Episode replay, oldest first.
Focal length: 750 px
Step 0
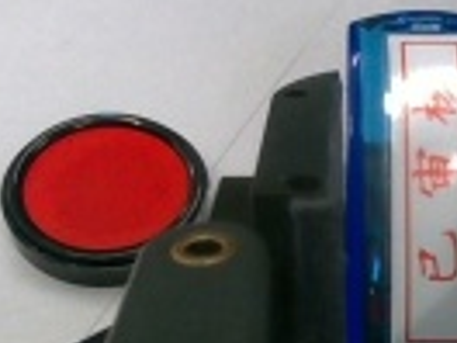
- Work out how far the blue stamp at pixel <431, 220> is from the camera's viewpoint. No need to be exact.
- 9 cm
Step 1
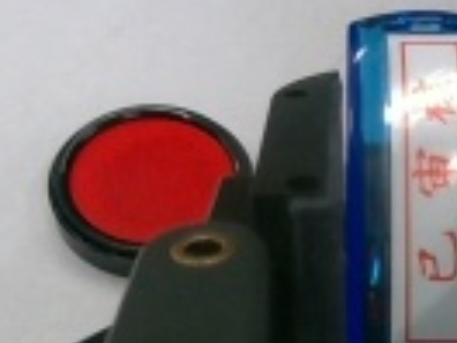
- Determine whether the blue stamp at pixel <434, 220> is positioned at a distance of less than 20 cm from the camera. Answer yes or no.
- yes
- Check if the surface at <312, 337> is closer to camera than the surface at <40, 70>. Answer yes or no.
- yes
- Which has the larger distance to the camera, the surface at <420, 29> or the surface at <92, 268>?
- the surface at <92, 268>
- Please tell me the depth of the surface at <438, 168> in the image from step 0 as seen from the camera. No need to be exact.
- 10 cm
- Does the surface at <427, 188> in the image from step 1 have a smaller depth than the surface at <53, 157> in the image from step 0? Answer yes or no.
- yes
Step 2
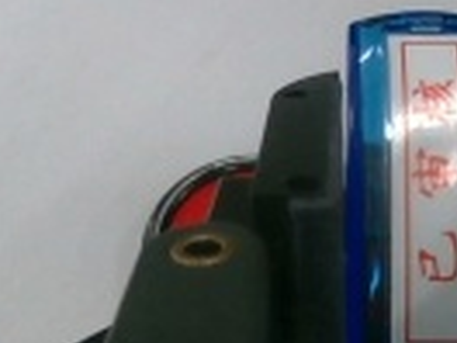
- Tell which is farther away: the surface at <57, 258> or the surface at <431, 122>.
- the surface at <57, 258>
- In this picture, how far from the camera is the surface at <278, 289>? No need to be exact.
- 9 cm
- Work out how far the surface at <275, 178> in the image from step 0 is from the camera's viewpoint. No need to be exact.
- 9 cm
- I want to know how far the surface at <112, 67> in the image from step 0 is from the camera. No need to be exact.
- 33 cm
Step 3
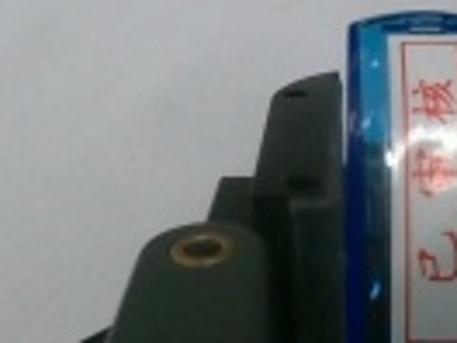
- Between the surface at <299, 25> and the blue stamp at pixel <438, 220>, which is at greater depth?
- the surface at <299, 25>
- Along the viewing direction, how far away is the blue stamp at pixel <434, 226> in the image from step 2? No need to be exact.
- 9 cm
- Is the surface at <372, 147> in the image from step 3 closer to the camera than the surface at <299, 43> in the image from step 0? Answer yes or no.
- yes
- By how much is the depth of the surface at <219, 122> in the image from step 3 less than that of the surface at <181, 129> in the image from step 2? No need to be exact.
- 8 cm
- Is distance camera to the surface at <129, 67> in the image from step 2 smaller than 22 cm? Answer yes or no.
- no
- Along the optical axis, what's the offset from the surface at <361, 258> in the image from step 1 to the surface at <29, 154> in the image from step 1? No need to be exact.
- 19 cm
